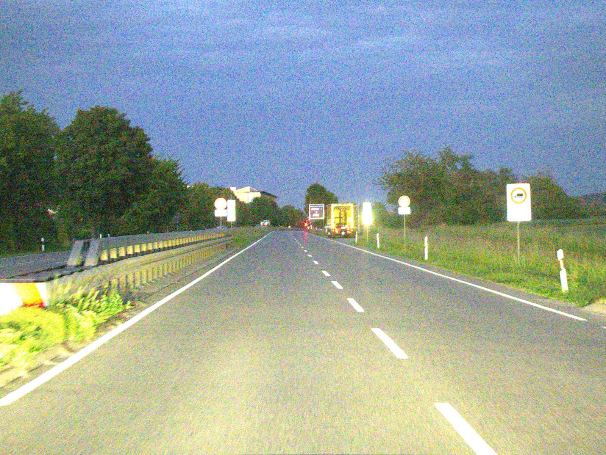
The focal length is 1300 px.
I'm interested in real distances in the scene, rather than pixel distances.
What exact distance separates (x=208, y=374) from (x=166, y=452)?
4.16m

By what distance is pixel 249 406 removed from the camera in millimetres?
10411

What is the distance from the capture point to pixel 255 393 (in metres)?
11.1

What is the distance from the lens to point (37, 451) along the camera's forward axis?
839 centimetres

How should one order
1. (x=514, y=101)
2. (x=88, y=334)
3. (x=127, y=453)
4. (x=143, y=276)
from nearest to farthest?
1. (x=127, y=453)
2. (x=88, y=334)
3. (x=143, y=276)
4. (x=514, y=101)

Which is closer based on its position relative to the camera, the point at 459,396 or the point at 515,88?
the point at 459,396

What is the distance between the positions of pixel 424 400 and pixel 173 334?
6.44 metres

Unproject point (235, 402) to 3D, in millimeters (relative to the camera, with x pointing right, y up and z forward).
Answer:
(-556, -1432, 10694)

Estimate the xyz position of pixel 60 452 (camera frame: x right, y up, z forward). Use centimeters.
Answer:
(-156, -144, 836)

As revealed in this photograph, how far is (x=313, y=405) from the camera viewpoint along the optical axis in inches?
416

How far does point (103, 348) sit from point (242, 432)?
19.5ft

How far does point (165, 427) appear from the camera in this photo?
9.33 metres

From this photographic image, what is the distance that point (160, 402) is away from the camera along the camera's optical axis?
34.8 feet

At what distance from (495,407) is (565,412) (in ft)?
1.87

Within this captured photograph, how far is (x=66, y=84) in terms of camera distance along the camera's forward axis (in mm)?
11421

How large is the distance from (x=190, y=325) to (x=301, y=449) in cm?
976

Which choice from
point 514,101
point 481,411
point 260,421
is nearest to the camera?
point 260,421

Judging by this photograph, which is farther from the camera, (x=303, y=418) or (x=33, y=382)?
(x=33, y=382)

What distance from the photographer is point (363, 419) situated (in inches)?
386

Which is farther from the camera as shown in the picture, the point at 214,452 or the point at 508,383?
the point at 508,383

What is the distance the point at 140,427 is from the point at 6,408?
4.57 ft

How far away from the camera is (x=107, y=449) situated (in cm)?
844

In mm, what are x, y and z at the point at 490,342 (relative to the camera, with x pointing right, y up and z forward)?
(2341, -1429, 16163)
